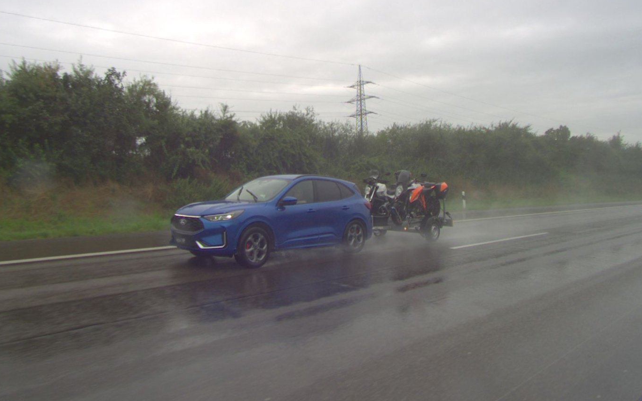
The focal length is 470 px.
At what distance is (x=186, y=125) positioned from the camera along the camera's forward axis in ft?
70.2

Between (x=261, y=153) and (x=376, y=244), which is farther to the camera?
(x=261, y=153)

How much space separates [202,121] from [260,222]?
1484 cm

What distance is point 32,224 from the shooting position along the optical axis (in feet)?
44.3

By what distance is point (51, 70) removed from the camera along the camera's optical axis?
16.6 meters

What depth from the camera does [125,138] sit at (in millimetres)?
18476

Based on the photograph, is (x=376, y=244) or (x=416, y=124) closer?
(x=376, y=244)

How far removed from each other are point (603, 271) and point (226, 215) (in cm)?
635

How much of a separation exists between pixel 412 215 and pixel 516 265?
135 inches

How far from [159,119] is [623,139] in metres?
75.1

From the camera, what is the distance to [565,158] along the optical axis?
52.5 meters

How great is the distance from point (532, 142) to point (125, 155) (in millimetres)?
36139

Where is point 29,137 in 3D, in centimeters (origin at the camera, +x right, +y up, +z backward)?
(-1093, 228, -1634)

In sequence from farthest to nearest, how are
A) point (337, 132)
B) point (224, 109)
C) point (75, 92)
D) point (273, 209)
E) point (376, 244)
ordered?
point (337, 132)
point (224, 109)
point (75, 92)
point (376, 244)
point (273, 209)

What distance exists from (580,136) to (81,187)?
56390mm

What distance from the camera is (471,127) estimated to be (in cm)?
4099

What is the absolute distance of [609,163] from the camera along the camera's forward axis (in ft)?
211

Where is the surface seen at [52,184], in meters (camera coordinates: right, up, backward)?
(-9.74, 0.54, -15.94)

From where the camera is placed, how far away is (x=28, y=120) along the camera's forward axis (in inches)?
606

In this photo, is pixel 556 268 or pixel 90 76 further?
pixel 90 76

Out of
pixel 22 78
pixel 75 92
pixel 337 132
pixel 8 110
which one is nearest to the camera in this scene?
pixel 8 110

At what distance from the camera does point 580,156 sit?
2347 inches

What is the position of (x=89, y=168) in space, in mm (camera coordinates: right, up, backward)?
(-9011, 1205, -17241)
